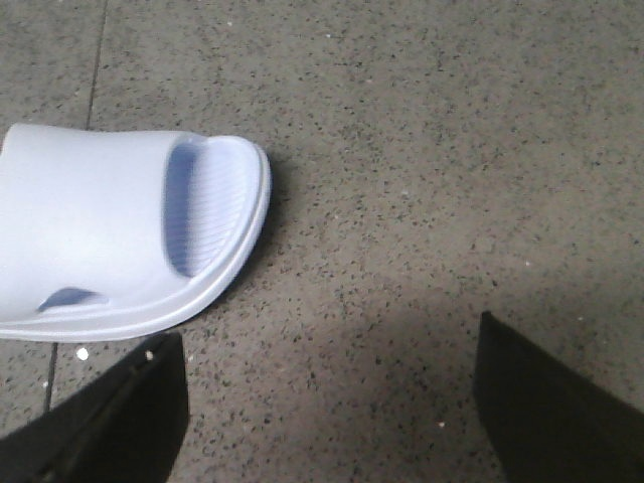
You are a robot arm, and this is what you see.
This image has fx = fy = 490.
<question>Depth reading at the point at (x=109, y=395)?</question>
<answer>About 8.5 centimeters from the camera.</answer>
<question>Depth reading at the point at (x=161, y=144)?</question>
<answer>About 24.8 centimeters from the camera.</answer>
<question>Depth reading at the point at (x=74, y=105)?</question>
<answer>About 32.5 centimeters from the camera.</answer>
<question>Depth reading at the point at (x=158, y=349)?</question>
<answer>About 10.2 centimeters from the camera.</answer>
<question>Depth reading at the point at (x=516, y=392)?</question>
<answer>About 9.4 centimeters from the camera.</answer>
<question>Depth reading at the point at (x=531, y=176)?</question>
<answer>About 26.7 centimeters from the camera.</answer>
